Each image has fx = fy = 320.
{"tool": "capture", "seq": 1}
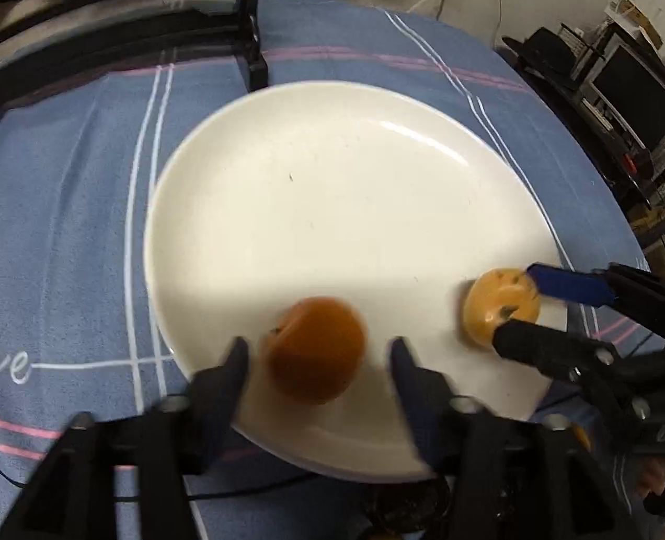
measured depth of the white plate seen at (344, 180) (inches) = 8.1
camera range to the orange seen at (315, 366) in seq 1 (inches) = 4.6
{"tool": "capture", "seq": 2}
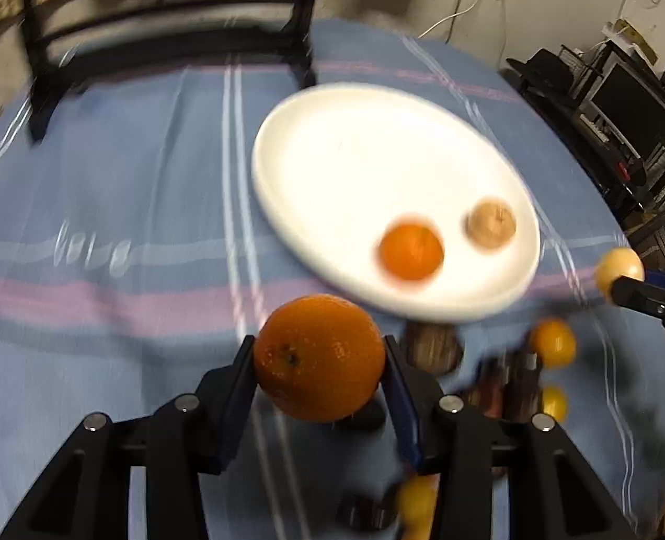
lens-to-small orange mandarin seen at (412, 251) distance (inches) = 7.7
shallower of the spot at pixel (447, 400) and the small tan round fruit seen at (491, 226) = spot at pixel (447, 400)
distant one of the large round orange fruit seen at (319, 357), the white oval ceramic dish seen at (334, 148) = white oval ceramic dish
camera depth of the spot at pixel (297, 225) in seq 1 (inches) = 7.3
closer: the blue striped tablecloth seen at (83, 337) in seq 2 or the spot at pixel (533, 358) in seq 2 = blue striped tablecloth seen at (83, 337) in seq 2
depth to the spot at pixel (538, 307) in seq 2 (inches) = 9.4
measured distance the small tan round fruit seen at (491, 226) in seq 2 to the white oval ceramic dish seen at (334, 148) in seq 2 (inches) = 6.1
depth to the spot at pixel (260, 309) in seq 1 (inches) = 6.2
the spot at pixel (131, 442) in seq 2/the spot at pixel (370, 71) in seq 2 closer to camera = spot at pixel (131, 442) in seq 2
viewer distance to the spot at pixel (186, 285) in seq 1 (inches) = 5.4
